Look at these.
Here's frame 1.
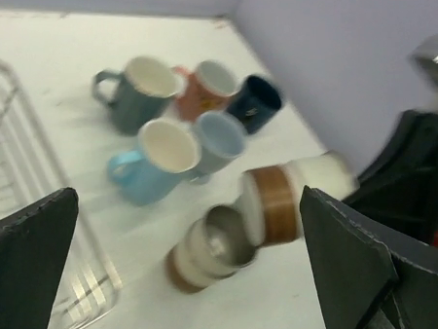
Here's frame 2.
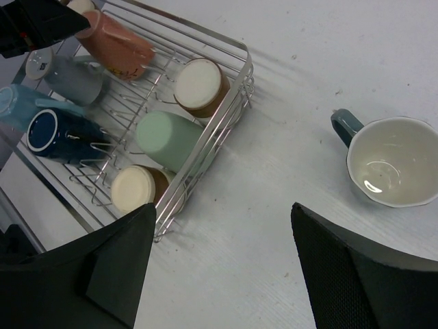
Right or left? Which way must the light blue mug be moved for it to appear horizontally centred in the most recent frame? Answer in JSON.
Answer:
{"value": "right"}
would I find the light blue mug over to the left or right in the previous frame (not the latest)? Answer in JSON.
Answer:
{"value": "left"}
